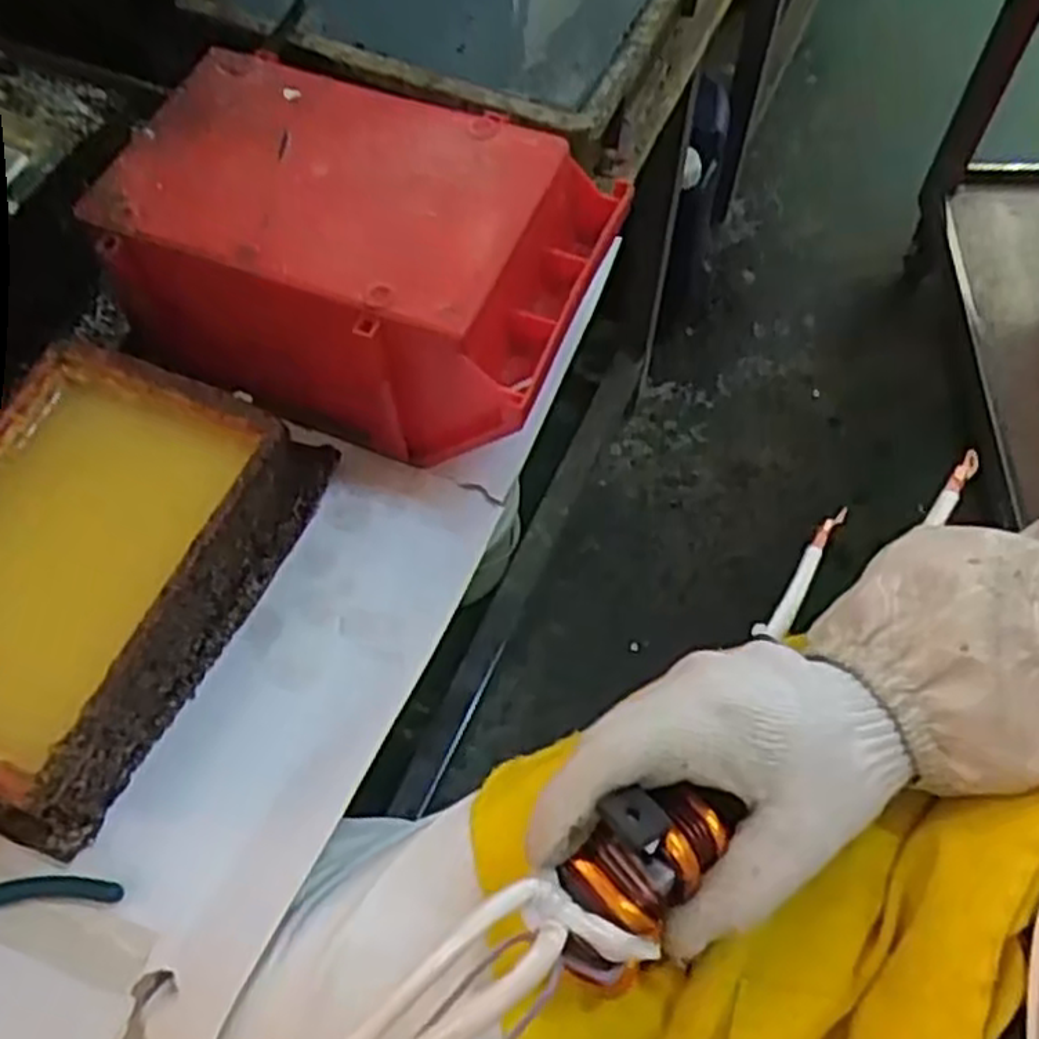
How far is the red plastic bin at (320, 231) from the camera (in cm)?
50.3
